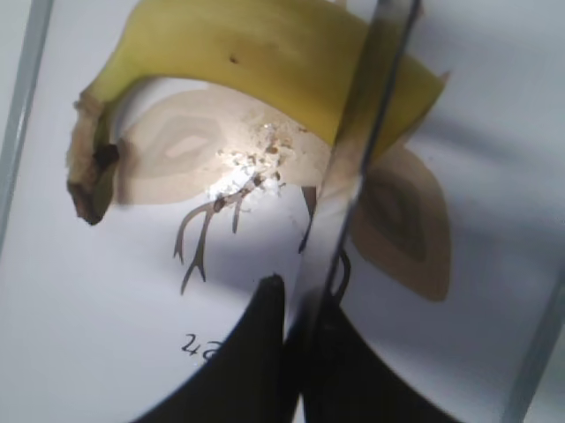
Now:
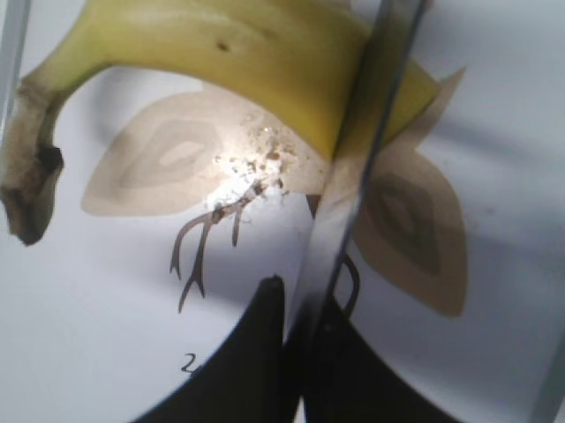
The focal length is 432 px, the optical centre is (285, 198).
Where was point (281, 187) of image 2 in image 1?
[278, 179]
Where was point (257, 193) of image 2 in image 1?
[256, 184]
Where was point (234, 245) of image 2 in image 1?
[234, 232]
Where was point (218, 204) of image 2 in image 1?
[220, 194]
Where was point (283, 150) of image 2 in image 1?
[281, 145]
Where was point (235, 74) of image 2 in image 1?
[237, 72]
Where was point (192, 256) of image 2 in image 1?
[194, 242]
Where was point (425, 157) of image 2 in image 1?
[412, 152]
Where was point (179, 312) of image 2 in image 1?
[181, 295]
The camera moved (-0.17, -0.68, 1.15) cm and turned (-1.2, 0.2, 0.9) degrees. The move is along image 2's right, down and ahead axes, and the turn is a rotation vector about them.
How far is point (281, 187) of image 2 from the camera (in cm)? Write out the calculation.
Match in image 1: (278, 179)
Lens distortion: small
With the camera's turn undone = (278, 179) rotated by (1.2, -0.2, -0.9) degrees = (276, 170)
Shift in y = 170 − 187 = -17 px
Pixels from centre = 170 − 198 = -28 px
Depth = (focal length × move down − pixels from centre × move ahead) / shift = (432 × (-0.68) − (-28) × 1.15) / (-17) = (-293.76 − (-32.2)) / (-17) = -261.56 / (-17) = 15.4 cm
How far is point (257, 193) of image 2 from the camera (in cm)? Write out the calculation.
Match in image 1: (256, 184)
Lens distortion: small
With the camera's turn undone = (256, 184) rotated by (1.2, -0.2, -0.9) degrees = (254, 175)
Shift in y = 175 − 193 = -18 px
Pixels from centre = 175 − 198 = -23 px
Depth = (focal length × move down − pixels from centre × move ahead) / shift = (432 × (-0.68) − (-23) × 1.15) / (-18) = (-293.76 − (-26.45)) / (-18) = -267.31 / (-18) = 14.9 cm
